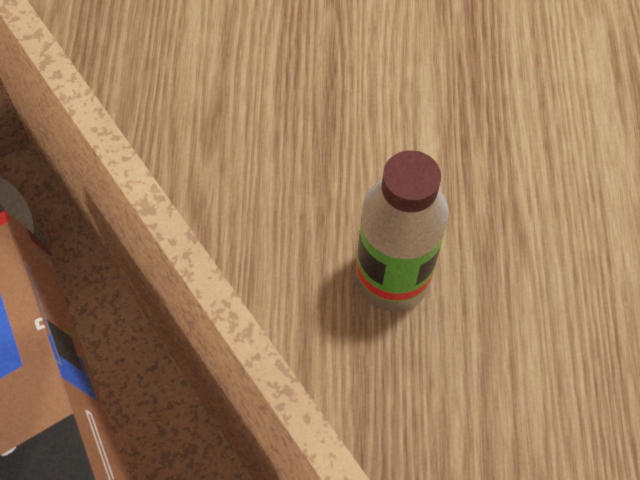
Question: which one is more distant the bottle at <401, 232> or pixel <165, 203>
Answer: the bottle at <401, 232>

Question: From where this photo was taken, how far away is pixel <269, 362>?
Answer: 35.0 centimeters

Question: Compute the depth of pixel <144, 419> in camera coordinates.
Answer: 56.2 centimeters

Question: I'd like to know the distance between pixel <269, 362> and the bottle at <401, 232>.
Answer: 18.2 centimeters

Question: I need to know which is nearer the camera, pixel <125, 443> or pixel <634, 31>.
Answer: pixel <125, 443>

Question: What's the length of the vector from pixel <144, 419> to pixel <634, 31>?
Answer: 43.9 centimeters

